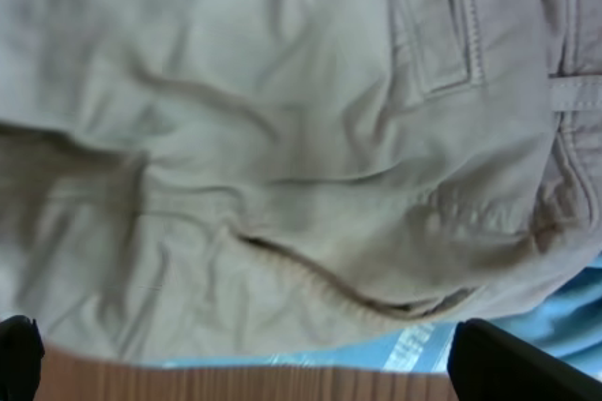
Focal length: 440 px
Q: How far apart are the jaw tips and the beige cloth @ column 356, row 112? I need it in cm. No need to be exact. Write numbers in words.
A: Twelve centimetres
